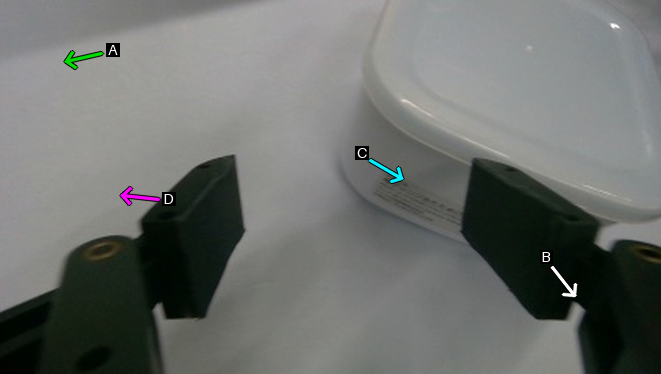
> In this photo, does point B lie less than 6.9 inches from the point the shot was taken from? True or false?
true
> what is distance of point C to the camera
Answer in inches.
around 5 inches
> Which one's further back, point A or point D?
point A
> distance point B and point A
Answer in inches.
around 9 inches
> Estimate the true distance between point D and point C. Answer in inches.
around 4 inches
